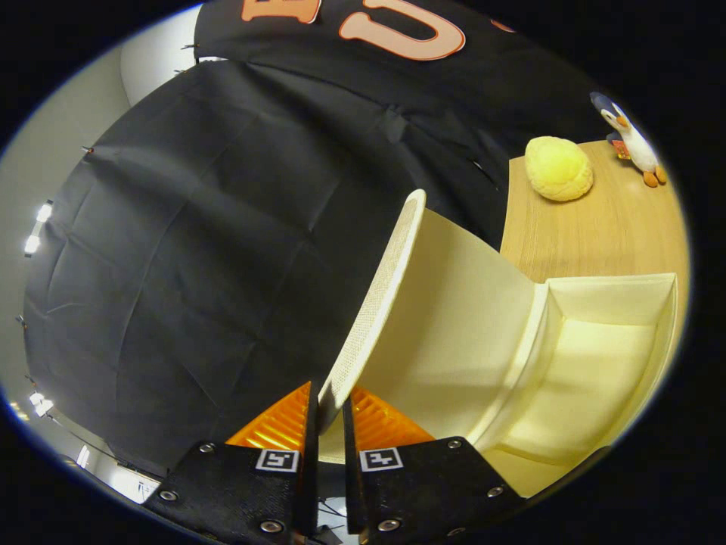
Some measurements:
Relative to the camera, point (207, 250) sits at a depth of 550 mm.
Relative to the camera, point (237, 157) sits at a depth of 575 mm.
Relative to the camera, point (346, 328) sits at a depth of 709 mm.
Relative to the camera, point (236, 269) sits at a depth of 582 mm.
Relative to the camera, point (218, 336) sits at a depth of 558 mm.
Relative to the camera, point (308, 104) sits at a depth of 632 mm.
